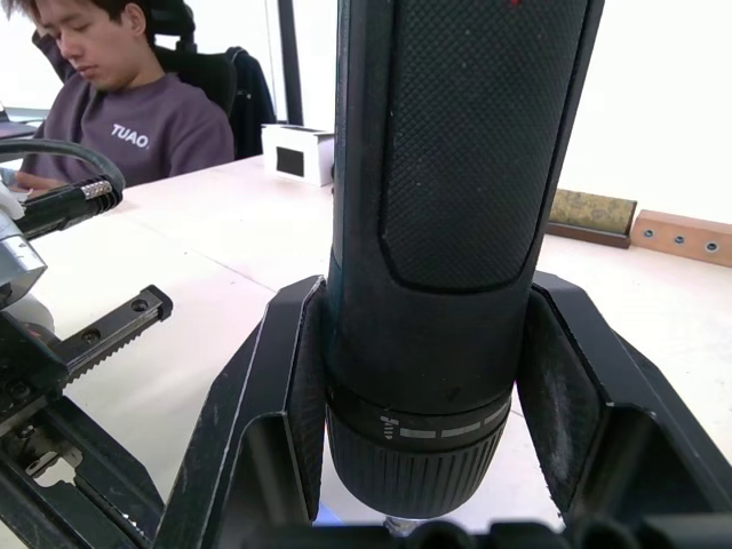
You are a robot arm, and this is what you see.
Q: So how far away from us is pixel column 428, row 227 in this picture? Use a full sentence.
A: The z-distance from the camera to pixel column 428, row 227 is 6.4 cm.
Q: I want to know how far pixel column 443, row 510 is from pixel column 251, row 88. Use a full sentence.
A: distance from pixel column 443, row 510 to pixel column 251, row 88 is roughly 109.4 cm
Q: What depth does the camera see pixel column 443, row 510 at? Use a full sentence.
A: Measured from the camera, pixel column 443, row 510 is 9.2 cm away.
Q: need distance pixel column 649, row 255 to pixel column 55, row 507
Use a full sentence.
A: Pixel column 55, row 507 lies at a distance from pixel column 649, row 255 of about 49.2 cm.
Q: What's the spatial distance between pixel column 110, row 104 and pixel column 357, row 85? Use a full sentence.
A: Between pixel column 110, row 104 and pixel column 357, row 85, the distance is 104.9 cm.
